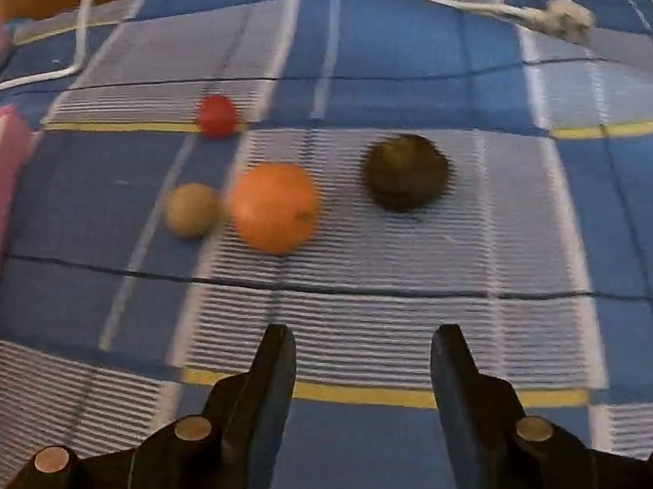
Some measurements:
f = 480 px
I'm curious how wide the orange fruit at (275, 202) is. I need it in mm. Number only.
40
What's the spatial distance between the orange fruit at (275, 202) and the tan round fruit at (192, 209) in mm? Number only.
48
